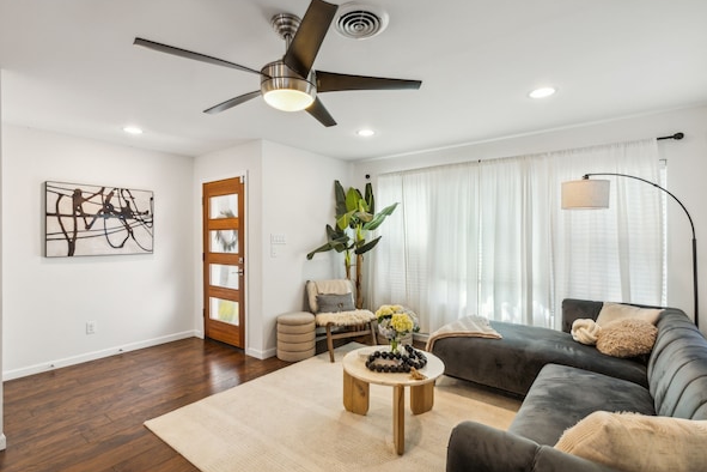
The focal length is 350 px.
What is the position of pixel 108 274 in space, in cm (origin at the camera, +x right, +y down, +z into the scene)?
(-282, 45, 392)

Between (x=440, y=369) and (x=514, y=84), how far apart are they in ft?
6.83

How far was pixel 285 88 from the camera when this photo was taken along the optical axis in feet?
5.57

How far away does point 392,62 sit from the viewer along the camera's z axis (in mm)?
2186

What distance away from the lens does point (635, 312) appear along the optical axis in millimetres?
2858

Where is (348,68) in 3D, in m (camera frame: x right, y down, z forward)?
(-0.03, -1.06, 2.24)

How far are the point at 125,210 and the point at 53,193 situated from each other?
684mm

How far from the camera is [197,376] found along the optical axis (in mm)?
3352

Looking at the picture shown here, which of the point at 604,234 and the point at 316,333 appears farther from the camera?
the point at 316,333

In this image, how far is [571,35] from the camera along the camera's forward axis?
1.93 m

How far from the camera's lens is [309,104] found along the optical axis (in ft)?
6.10

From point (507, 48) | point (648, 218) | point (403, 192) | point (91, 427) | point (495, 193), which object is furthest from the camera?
point (403, 192)

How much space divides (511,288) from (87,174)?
190 inches

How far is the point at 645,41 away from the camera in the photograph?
2.00 m

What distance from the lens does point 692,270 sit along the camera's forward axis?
3.03 meters

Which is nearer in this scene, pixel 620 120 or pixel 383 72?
pixel 383 72

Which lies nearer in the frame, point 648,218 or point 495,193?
point 648,218

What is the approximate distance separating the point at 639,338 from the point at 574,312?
754 millimetres

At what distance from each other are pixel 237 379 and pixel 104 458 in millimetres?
1278

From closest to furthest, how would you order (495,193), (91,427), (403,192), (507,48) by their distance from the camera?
(507,48) → (91,427) → (495,193) → (403,192)

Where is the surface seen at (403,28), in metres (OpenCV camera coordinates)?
(0.26, -1.07, 1.83)

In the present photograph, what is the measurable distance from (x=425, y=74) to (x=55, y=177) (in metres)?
3.81

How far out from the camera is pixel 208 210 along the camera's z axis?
4611mm
